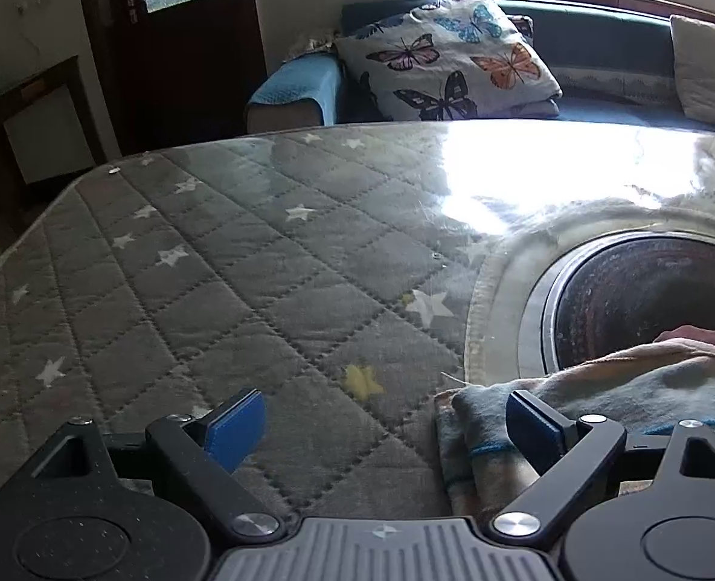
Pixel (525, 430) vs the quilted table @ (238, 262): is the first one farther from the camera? No.
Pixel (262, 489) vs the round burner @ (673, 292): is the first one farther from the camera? No.
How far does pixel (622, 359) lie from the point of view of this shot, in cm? Around 17.7 centimetres.
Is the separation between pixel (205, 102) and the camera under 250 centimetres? Yes.
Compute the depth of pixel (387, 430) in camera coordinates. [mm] Around 190 millimetres.
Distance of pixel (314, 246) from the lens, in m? Around 0.300 metres.
